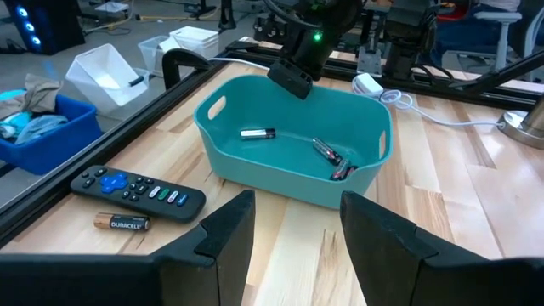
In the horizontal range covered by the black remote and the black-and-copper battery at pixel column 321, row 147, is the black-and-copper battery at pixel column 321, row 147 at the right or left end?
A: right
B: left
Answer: A
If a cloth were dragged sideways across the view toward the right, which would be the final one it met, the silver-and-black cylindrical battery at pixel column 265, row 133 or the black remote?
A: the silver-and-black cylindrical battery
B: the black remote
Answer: A
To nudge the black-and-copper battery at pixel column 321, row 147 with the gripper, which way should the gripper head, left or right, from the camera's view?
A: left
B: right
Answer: B
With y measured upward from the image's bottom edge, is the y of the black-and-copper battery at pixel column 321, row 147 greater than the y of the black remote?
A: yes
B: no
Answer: A
